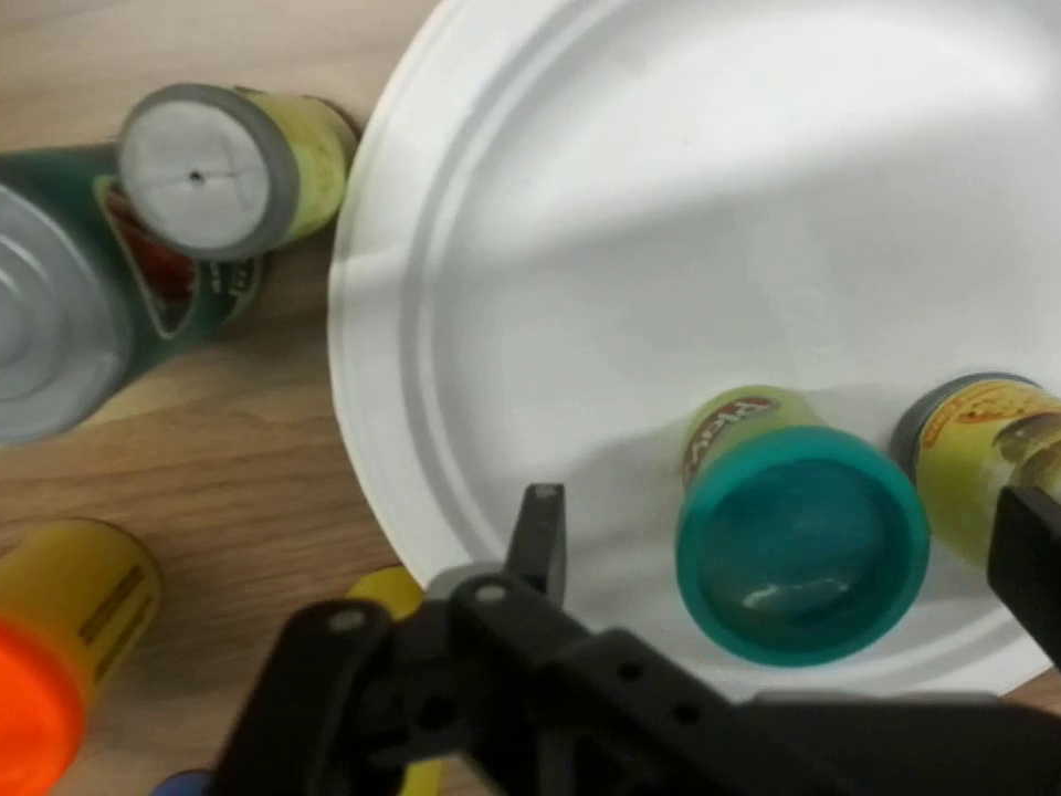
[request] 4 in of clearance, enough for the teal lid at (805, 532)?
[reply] yep
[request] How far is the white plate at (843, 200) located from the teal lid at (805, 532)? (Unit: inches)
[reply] approx. 3.1 in
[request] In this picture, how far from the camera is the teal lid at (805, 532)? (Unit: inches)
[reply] approx. 6.3 in
